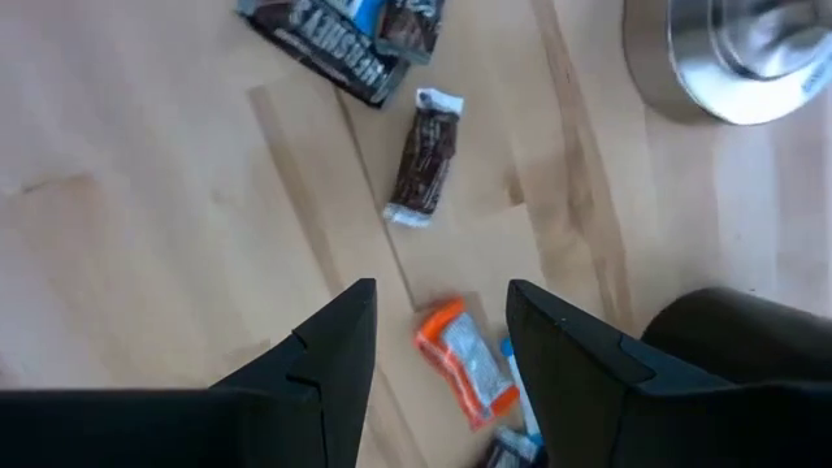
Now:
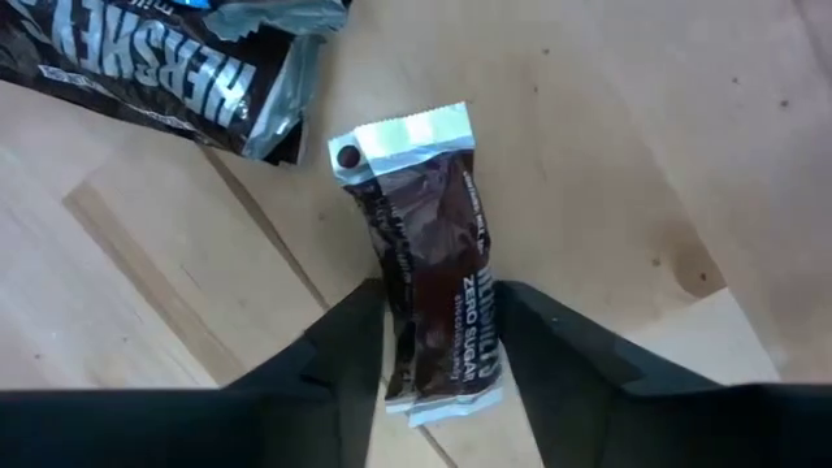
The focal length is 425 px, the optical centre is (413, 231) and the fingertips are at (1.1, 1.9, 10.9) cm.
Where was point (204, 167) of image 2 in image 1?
[332, 98]
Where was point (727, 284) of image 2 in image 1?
[525, 201]
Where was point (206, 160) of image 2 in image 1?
[334, 95]
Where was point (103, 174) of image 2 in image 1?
[275, 85]
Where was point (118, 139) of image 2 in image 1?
[291, 71]
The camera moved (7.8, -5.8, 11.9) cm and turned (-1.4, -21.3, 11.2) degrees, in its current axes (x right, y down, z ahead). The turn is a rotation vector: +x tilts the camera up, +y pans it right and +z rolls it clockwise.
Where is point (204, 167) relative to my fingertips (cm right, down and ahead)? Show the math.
In image 1: (332, 98)
Lens distortion: small
With the camera's turn undone = (332, 98) rotated by (1.4, 21.3, -11.2) degrees = (465, 91)
Shift in x = 465 − 204 = 261 px
Pixels from centre = 465 − 413 = 52 px
Depth = (focal length × move right − pixels from centre × move ahead) / shift = (425 × 7.8 − 52 × 11.9) / 261 = (3315 − 618.8) / 261 = 2696.2 / 261 = 10.3 cm
Right of the camera = (x − centre x) × depth / focal length = (204 − 413) × 10.3 / 425 = -5.1 cm
Down from the camera = (y − centre y) × depth / focal length = (167 − 231) × 10.3 / 425 = -1.6 cm
Offset = (right, down, depth) − fingertips = (-5.1, -1.6, 10.3) − (1.1, 1.9, 10.9) = (-6.2, -3.5, -0.6) cm
Is that point where the fingertips would close? no
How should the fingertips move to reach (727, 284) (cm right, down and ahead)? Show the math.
In image 1: (525, 201)
Lens distortion: small
With the camera's turn undone = (525, 201) rotated by (1.4, 21.3, -11.2) degrees = (710, 141)
Shift in y = 141 − 284 = -143 px
Pixels from centre = 141 − 231 = -90 px
Depth = (focal length × move down − pixels from centre × move ahead) / shift = (425 × (-5.8) − (-90) × 11.9) / (-143) = (-2465 − (-1071)) / (-143) = -1394 / (-143) = 9.7 cm
Right of the camera = (x − centre x) × depth / focal length = (727 − 413) × 9.7 / 425 = 7.2 cm
Down from the camera = (y − centre y) × depth / focal length = (284 − 231) × 9.7 / 425 = 1.2 cm
Offset = (right, down, depth) − fingertips = (7.2, 1.2, 9.7) − (1.1, 1.9, 10.9) = (6.1, -0.7, -1.2) cm
Is that point where the fingertips would close? no
